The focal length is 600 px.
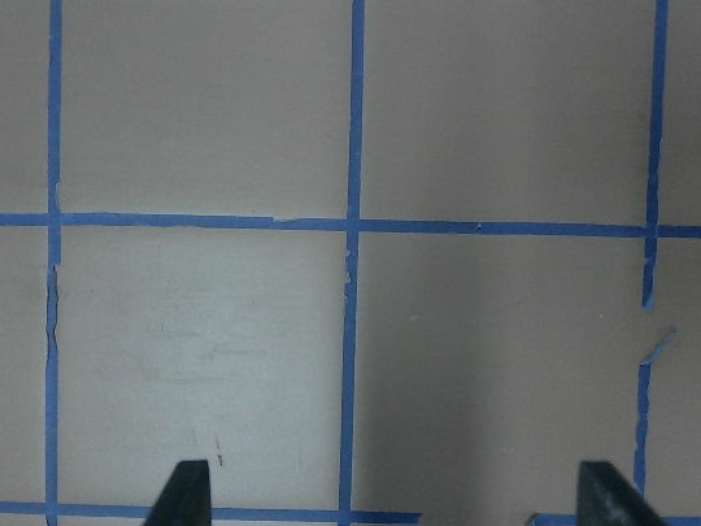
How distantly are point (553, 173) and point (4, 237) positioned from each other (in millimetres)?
447

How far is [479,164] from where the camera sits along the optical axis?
0.49 metres

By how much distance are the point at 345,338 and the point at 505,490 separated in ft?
0.60

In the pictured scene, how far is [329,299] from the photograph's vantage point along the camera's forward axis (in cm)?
48.9

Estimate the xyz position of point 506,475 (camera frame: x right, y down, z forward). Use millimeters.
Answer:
(129, 175, 498)

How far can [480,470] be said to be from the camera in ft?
1.63

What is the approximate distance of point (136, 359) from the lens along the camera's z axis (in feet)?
1.60

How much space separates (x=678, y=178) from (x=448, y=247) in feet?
0.64

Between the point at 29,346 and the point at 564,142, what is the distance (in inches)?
18.27

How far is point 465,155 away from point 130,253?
0.28 meters

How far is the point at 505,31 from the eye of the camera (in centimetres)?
48.3

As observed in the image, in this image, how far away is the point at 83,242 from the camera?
0.48m

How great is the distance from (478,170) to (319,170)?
128mm

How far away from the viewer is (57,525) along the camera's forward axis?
1.620 feet

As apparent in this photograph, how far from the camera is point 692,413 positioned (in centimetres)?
49.8

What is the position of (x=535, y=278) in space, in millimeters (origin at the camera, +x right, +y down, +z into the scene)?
(150, 13, 492)

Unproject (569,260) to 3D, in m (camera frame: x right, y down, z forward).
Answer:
(0.177, -0.002, 0.491)

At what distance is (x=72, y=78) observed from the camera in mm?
478
